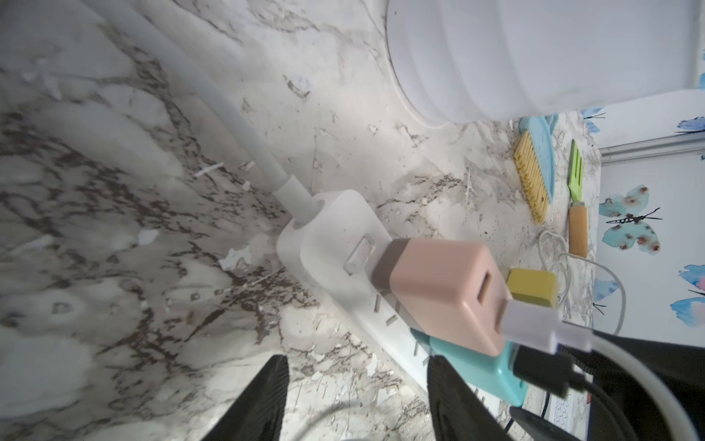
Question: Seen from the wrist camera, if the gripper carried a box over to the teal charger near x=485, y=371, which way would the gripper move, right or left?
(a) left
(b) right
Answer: b

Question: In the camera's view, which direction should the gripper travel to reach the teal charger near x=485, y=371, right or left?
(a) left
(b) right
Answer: b

